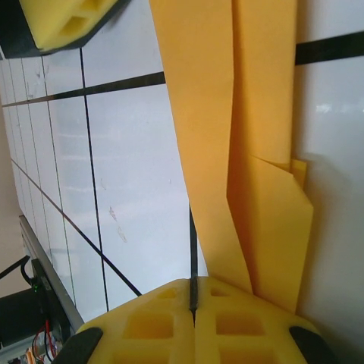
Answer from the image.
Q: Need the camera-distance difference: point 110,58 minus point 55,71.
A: -7.9 centimetres
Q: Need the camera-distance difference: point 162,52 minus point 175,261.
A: -2.8 centimetres
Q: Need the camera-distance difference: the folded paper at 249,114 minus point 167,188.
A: -4.5 centimetres
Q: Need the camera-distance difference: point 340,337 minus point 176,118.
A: -2.5 centimetres
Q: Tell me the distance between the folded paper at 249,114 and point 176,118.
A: 2.6 centimetres
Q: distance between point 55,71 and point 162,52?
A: 15.6 centimetres
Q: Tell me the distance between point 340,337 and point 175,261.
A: 6.4 centimetres
